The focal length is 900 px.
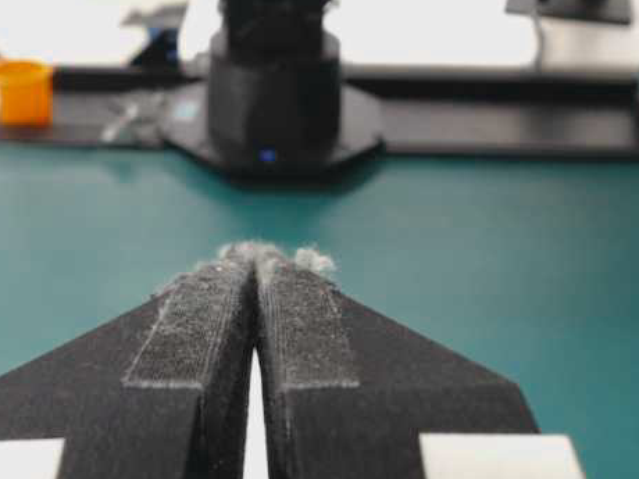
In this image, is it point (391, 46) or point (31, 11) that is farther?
point (31, 11)

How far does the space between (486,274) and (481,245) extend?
1.49 inches

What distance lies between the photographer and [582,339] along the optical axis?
2.008ft

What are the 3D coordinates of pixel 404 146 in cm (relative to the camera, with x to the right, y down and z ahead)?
(7.5, -8.1, 79.6)

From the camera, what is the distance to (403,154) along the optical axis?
0.808 m

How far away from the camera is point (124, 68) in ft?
2.833

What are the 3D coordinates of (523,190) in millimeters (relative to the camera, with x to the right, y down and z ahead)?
(171, -41, 773)

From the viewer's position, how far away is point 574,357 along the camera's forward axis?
1.955 feet

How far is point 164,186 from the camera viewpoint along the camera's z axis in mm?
732

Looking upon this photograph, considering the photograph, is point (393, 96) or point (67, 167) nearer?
point (67, 167)

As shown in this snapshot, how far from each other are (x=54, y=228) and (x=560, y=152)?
0.443m

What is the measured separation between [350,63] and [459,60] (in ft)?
0.522

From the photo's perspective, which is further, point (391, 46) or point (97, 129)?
point (391, 46)

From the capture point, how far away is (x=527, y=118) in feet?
2.863

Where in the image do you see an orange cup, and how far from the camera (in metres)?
(21, 89), 0.757 metres

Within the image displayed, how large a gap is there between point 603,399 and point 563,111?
400 millimetres

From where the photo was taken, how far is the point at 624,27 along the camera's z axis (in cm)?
119.0

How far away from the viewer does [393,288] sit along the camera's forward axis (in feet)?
2.108
